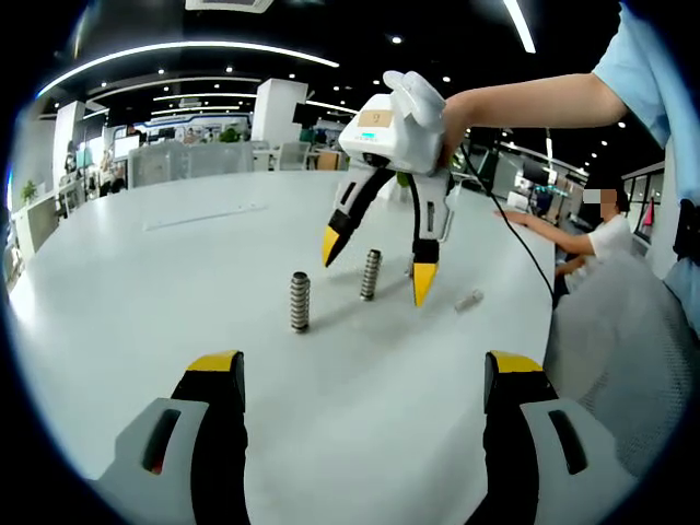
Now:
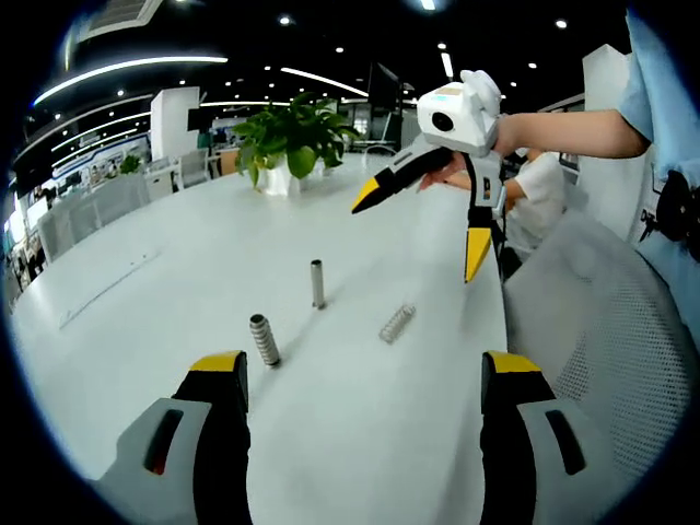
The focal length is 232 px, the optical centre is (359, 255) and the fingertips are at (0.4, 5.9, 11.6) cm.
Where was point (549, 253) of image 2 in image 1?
[591, 283]
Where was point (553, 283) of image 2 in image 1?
[591, 308]
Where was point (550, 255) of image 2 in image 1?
[592, 285]
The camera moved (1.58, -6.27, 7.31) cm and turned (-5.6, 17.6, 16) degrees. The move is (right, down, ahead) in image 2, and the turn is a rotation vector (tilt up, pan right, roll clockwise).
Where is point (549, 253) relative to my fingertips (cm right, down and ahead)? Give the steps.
Same point in image 1: (591, 283)
Lens distortion: too large to triangulate
Depth by eye: about 22.3 cm
Right of the camera: about 24.3 cm
Down from the camera: about -0.3 cm
Offset = (right, down, depth) - fingertips = (24.3, -0.3, 22.3) - (0.4, 5.9, 11.6) = (23.9, -6.2, 10.7) cm
If I closed now, would that point be between the fingertips? no
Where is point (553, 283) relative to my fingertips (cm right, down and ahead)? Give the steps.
Same point in image 1: (591, 308)
Lens distortion: too large to triangulate
Depth by eye: about 19.6 cm
Right of the camera: about 22.4 cm
Down from the camera: about 3.3 cm
Offset = (right, down, depth) - fingertips = (22.4, 3.3, 19.6) - (0.4, 5.9, 11.6) = (22.0, -2.6, 8.0) cm
If I closed now, would that point be between the fingertips? no
